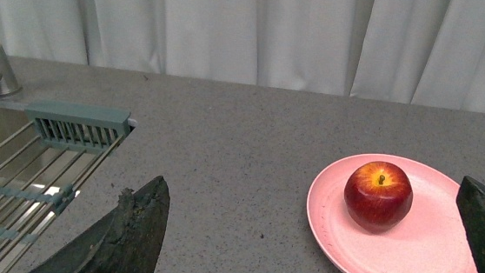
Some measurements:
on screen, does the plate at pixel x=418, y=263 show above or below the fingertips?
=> Below.
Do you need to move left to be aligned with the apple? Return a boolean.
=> False
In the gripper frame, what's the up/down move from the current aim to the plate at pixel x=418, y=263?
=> Down: 272 mm.
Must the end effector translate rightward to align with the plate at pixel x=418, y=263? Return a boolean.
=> True
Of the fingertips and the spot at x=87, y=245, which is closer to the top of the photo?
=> The fingertips.
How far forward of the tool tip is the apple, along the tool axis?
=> 229 mm.
